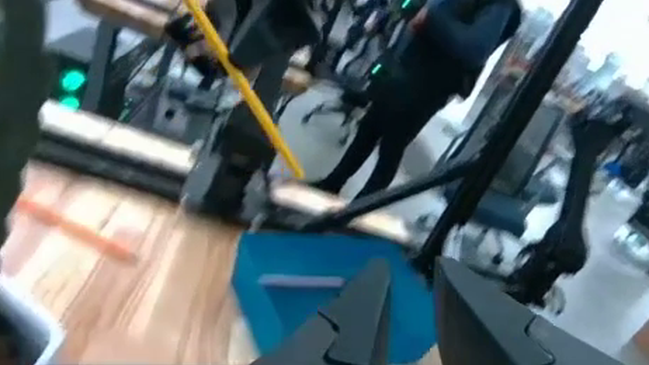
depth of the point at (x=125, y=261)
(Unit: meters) 0.568m
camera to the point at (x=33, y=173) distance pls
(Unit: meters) 0.643m
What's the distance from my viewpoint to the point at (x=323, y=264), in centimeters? 67.2cm
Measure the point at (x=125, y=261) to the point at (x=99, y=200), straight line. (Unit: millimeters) 126mm
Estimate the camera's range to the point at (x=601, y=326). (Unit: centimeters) 269.0cm
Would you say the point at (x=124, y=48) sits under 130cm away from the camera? Nope
